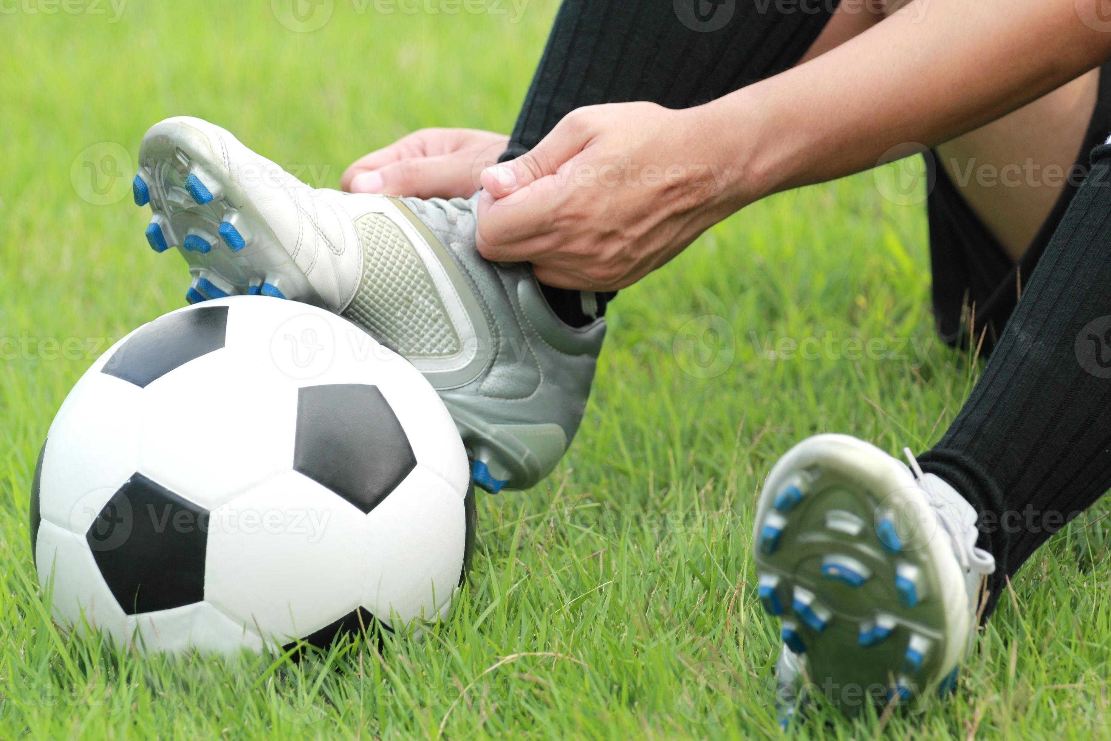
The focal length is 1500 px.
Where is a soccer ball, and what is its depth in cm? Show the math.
Position in the image: (251, 483)
Opposite edges: (31, 496), (468, 473)
Apparent span = sqrt((468 - 31)**2 + (496 - 473)**2) = 438 px
True span ~ 21.2 cm
Distance from the camera = focal length * true span / apparent span = 1500 * 21.2 / 438 = 72.6 cm
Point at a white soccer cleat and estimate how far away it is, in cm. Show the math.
Position in the image: (381, 287)
Opposite edges: (141, 147), (584, 406)
Apparent span = sqrt((584 - 141)**2 + (406 - 147)**2) = 513 px
True span ~ 29.1 cm
Distance from the camera = focal length * true span / apparent span = 1500 * 29.1 / 513 = 85.1 cm
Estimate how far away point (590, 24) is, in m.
0.898
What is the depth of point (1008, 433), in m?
0.689
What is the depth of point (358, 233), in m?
0.835
